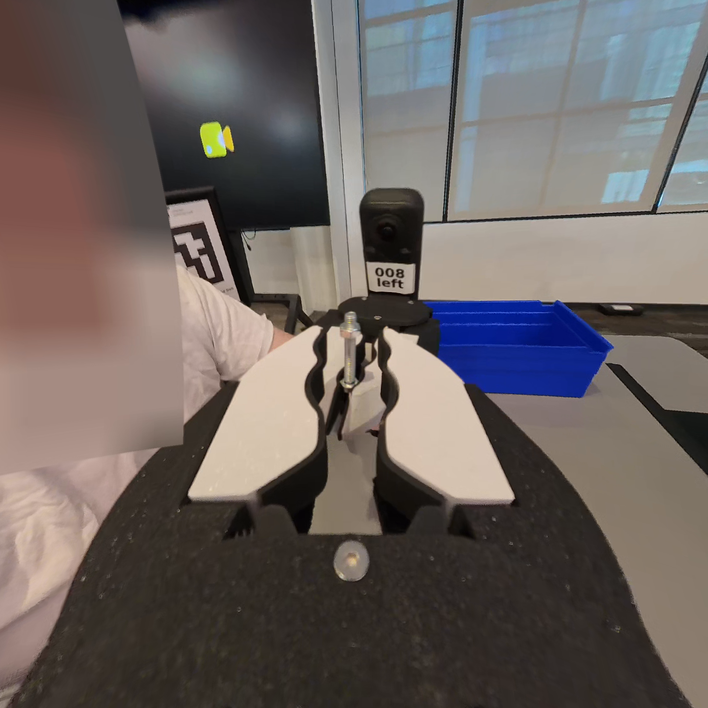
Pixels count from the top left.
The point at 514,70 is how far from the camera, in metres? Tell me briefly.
The point at 514,70 sits 2.11 meters from the camera.
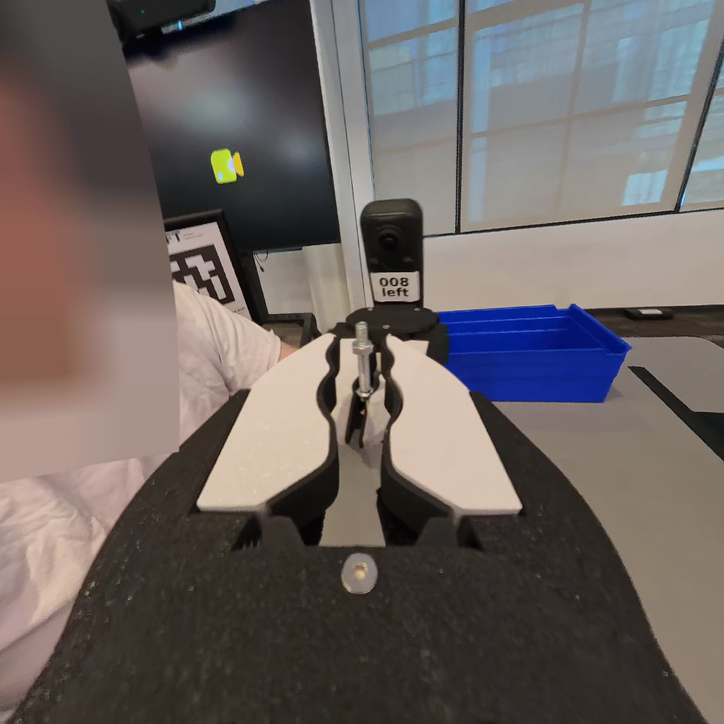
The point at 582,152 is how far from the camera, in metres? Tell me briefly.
The point at 582,152 sits 2.25 meters from the camera.
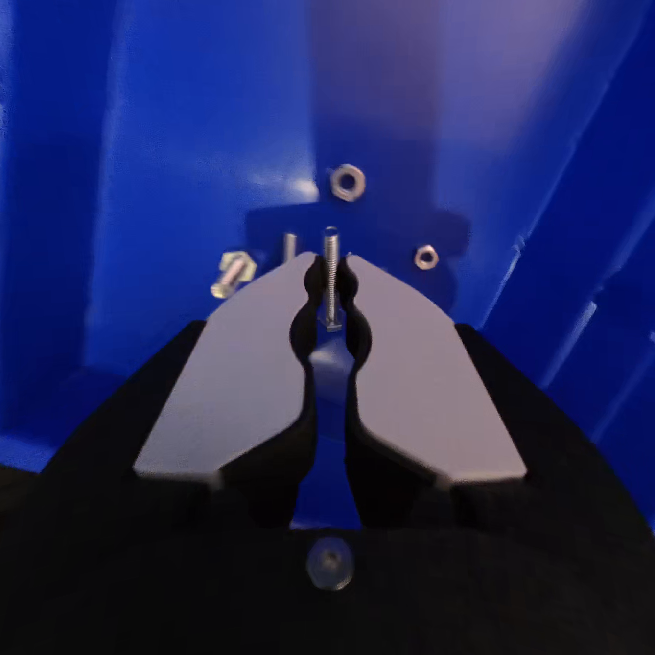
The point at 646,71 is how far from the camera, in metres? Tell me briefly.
The point at 646,71 sits 0.12 meters from the camera.
